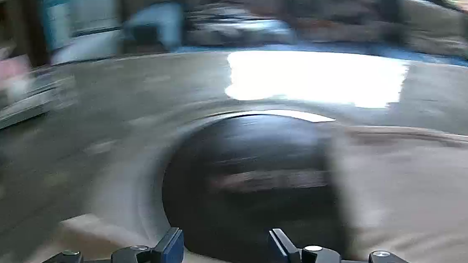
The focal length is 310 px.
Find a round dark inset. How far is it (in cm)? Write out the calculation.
Location: (245, 176)
Edges: (164, 210), (329, 176)
Size in pixels = sqrt((329 - 164)**2 + (210 - 176)**2) = 168 px
True size ~ 14.7 cm
Depth = focal length * true size / size in pixels = 310 * 14.7 / 168 = 27.1 cm
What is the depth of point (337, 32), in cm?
172.1
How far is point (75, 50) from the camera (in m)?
2.76
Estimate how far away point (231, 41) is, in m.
1.56
